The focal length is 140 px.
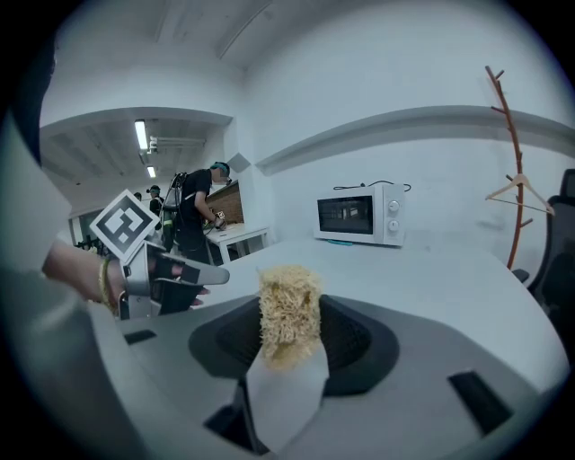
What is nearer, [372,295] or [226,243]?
[372,295]

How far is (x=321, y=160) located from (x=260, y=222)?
3.034 ft

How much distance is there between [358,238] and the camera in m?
0.56

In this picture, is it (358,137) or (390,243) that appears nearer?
(390,243)

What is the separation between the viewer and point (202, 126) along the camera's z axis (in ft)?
8.02

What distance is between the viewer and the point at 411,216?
719mm

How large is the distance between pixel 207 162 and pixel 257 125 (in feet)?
6.62

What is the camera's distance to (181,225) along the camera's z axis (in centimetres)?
104.2

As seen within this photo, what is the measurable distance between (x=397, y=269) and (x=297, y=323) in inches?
15.79

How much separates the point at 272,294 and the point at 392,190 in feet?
1.77

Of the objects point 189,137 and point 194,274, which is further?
point 189,137

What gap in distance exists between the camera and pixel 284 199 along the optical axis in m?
1.44

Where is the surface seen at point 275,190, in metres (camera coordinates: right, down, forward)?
(-0.181, -0.431, 1.499)

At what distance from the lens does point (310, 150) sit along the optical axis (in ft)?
3.66

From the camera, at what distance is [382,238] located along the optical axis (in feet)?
1.58

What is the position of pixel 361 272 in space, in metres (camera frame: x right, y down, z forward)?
(0.207, 0.129, 0.364)

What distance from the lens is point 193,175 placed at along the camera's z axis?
114.1cm

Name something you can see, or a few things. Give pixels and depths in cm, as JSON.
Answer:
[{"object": "scrubber", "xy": [290, 305], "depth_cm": 8.8}]
